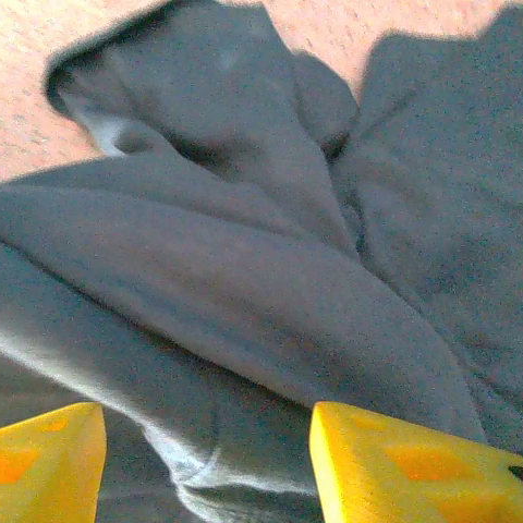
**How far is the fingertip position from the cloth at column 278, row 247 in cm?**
4.8 cm

